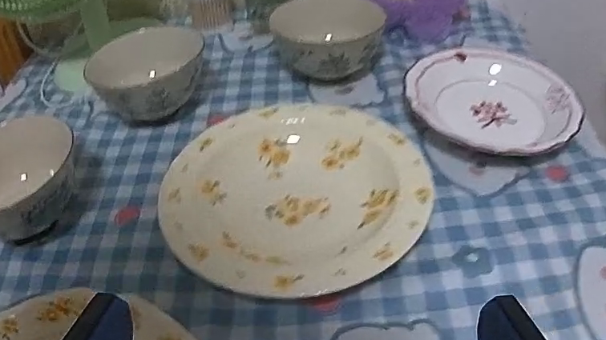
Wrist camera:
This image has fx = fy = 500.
So how far away from us is the small pink-rimmed plate seen at (x=492, y=100) in this picture, in cm?
About 47.7 cm

So how far away from us is the round yellow-flowered plate seen at (x=288, y=201) in this picture, in cm?
About 39.4 cm

The round yellow-flowered plate seen at (x=288, y=201) — how wide is it in reality, in cm?
About 20.2 cm

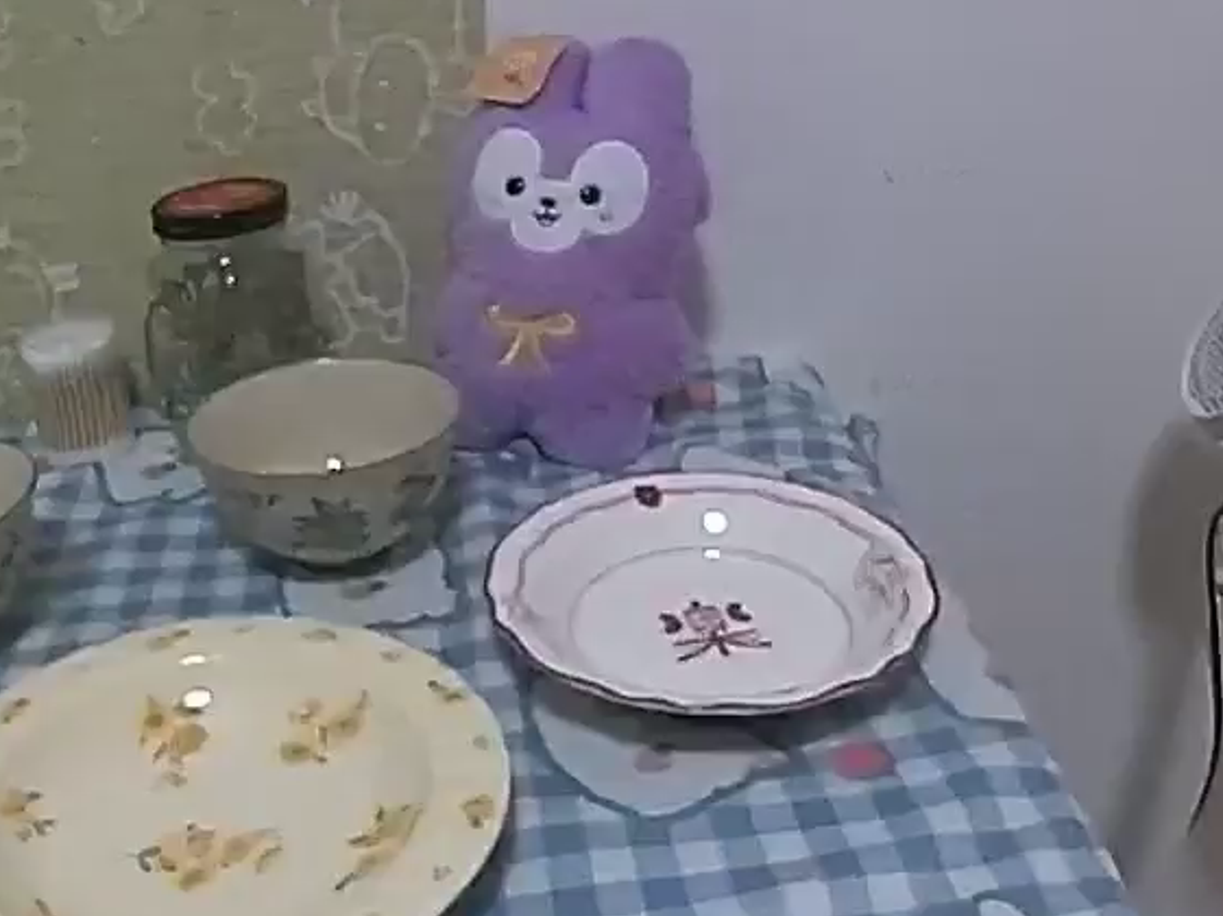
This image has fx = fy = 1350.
So how far away from us is the purple plush toy seen at (x=574, y=195) in this picture, in cm?
About 63.9 cm

So how far away from us is the small pink-rimmed plate seen at (x=696, y=589) in this picture, in cm?
About 56.6 cm

The purple plush toy seen at (x=574, y=195) — how wide is it in reality, in cm?
About 12.2 cm

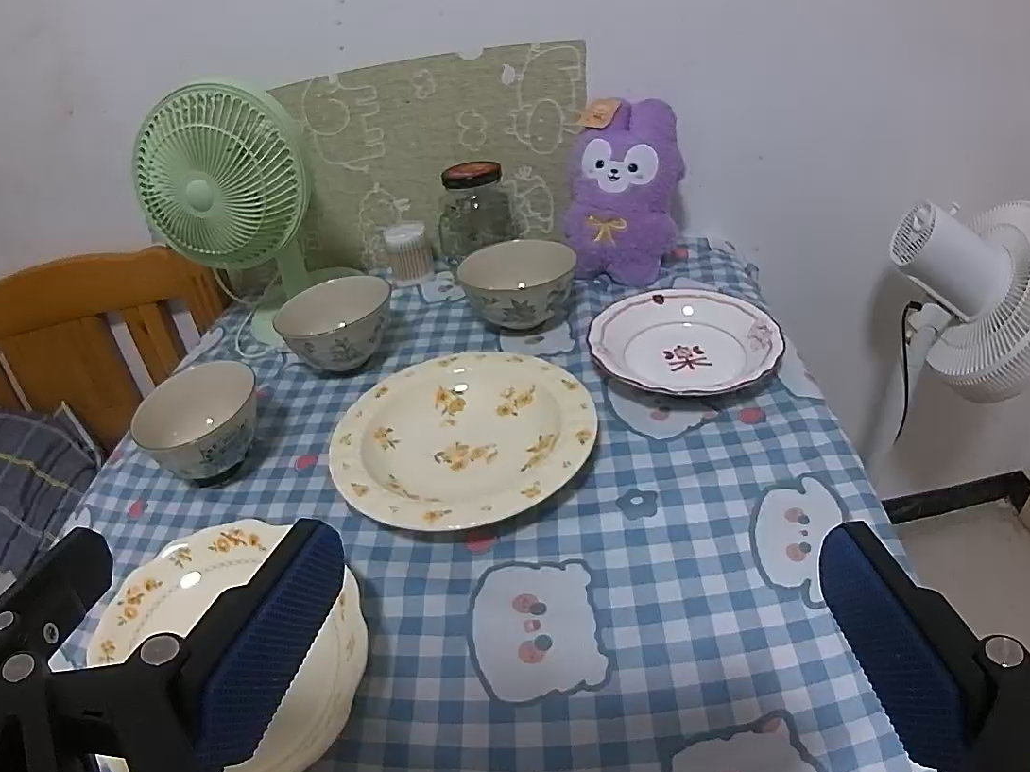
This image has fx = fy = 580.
So how far away from us is the small pink-rimmed plate seen at (x=677, y=340) in this picture, in cm?
About 55.7 cm

So how far away from us is the purple plush seen at (x=629, y=165) in this picture, in cm?
About 63.1 cm

The purple plush seen at (x=629, y=165) — how wide is it in reality, in cm?
About 11.6 cm

